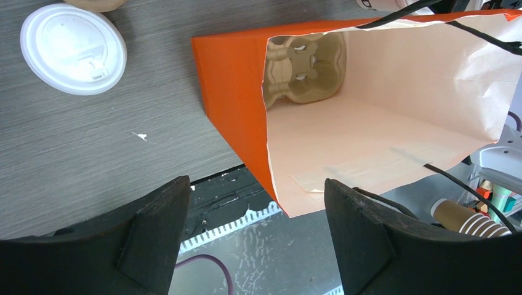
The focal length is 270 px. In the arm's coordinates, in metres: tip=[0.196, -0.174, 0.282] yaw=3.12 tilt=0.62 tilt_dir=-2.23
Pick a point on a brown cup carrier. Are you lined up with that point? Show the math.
Brown cup carrier: pixel (305, 64)
Where the gripper would land, going straight down: (185, 95)
Gap right in the picture: about 0.187 m
Gap up in the picture: about 0.038 m
Picture right, in the arm's axes = (cos(yaw), sin(yaw)) = (cos(3.12), sin(3.12)) = (-1.000, 0.022)
Picture up, in the arm's axes = (-sin(yaw), cos(yaw)) = (-0.022, -1.000)
Move = gap right * picture right + gap up * picture up = 0.187 * (-1.000, 0.022) + 0.038 * (-0.022, -1.000) = (-0.188, -0.034) m
New position = tip + move = (0.196, -0.174) + (-0.188, -0.034) = (0.008, -0.208) m
Length of the move = sqrt((-0.188)^2 + (-0.034)^2) = 0.191 m
Lined up (within 0.02 m)? 0.191 >= 0.02, so no
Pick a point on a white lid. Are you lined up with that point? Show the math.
White lid: pixel (71, 40)
Where the gripper would land, going straight down: (185, 95)
Gap right in the picture: about -0.116 m
Gap up in the picture: about 0.075 m
Picture right, in the arm's axes = (cos(yaw), sin(yaw)) = (cos(3.12), sin(3.12)) = (-1.000, 0.022)
Picture up, in the arm's axes = (-sin(yaw), cos(yaw)) = (-0.022, -1.000)
Move = gap right * picture right + gap up * picture up = -0.116 * (-1.000, 0.022) + 0.075 * (-0.022, -1.000) = (0.114, -0.078) m
New position = tip + move = (0.196, -0.174) + (0.114, -0.078) = (0.310, -0.252) m
Length of the move = sqrt(0.114^2 + (-0.078)^2) = 0.138 m
Lined up (within 0.02 m)? 0.138 >= 0.02, so no
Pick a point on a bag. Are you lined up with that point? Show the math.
Bag: pixel (415, 107)
Where the gripper would land, going straight down: (185, 95)
Gap right in the picture: about 0.229 m
Gap up in the picture: about 0.003 m
Picture right, in the arm's axes = (cos(yaw), sin(yaw)) = (cos(3.12), sin(3.12)) = (-1.000, 0.022)
Picture up, in the arm's axes = (-sin(yaw), cos(yaw)) = (-0.022, -1.000)
Move = gap right * picture right + gap up * picture up = 0.229 * (-1.000, 0.022) + 0.003 * (-0.022, -1.000) = (-0.229, 0.002) m
New position = tip + move = (0.196, -0.174) + (-0.229, 0.002) = (-0.033, -0.172) m
Length of the move = sqrt((-0.229)^2 + 0.002^2) = 0.229 m
Lined up (within 0.02 m)? 0.229 >= 0.02, so no
